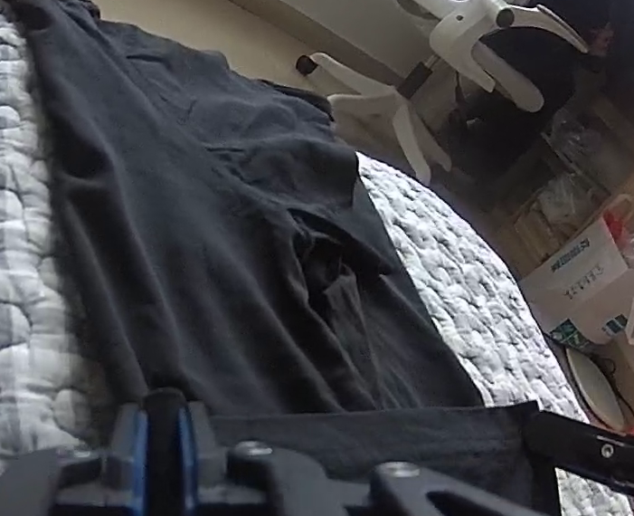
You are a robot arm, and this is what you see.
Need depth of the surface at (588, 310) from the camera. 1.80 meters
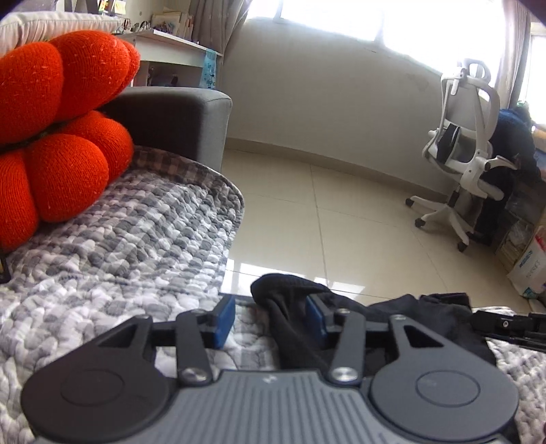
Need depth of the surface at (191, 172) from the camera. 0.41 meters
